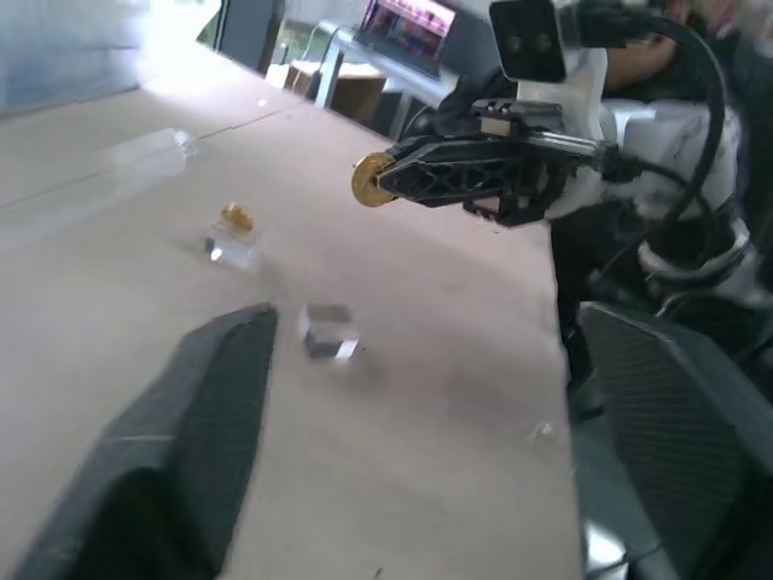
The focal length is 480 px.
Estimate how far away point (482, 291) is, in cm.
42.0
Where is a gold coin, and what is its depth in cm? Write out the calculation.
Pixel: (366, 190)
Endpoints: (373, 154), (373, 207)
Apparent span = 207 - 154 = 53 px
True span ≈ 2.4 cm
Depth = focal length * true span / apparent span = 480 * 2.4 / 53 = 21.7 cm
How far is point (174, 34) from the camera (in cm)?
47.0
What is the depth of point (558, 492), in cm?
27.2
